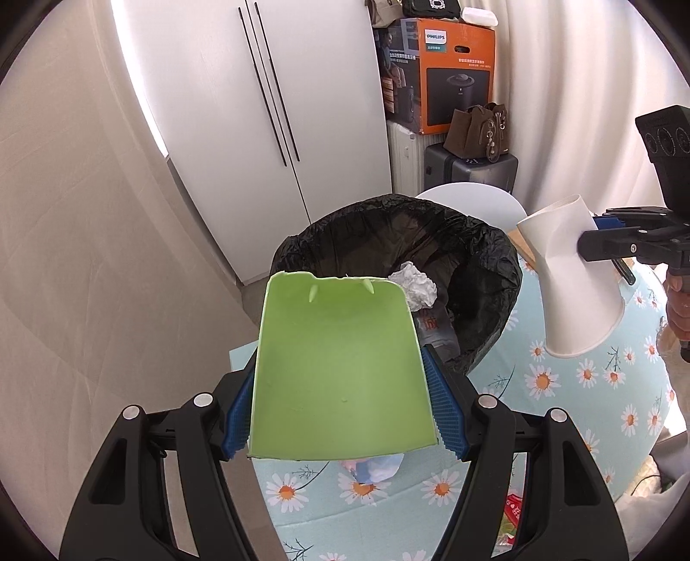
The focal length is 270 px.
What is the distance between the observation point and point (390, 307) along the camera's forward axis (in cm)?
12.2

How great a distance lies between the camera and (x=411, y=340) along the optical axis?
11.3cm

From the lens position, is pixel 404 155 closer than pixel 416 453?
No

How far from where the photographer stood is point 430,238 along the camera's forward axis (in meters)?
0.339

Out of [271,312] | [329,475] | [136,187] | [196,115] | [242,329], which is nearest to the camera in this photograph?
[271,312]

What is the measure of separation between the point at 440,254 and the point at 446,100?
0.938 m

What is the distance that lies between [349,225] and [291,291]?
0.808 ft

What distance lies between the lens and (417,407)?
9.6 centimetres

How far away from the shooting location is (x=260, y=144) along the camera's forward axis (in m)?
1.011

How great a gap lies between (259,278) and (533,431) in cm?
159.3

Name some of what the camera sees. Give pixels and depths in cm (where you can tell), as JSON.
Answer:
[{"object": "pale blue-and-white crumpled wrapper", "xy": [375, 468], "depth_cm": 25.9}, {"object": "dark printed wrapper", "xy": [434, 328], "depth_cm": 30.1}, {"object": "green plastic container", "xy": [339, 367], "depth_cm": 10.7}, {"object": "counter", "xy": [574, 389]}]

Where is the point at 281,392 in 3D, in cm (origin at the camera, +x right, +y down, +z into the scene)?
(-2.4, 4.3, 9.5)

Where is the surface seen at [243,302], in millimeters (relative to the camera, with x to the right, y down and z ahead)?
(-588, 126, 1469)

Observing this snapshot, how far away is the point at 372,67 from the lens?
0.908 m

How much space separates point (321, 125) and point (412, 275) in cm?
102.0

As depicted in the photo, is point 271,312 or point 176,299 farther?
point 176,299

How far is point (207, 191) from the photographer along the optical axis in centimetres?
105.7

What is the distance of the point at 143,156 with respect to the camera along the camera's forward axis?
63.3cm
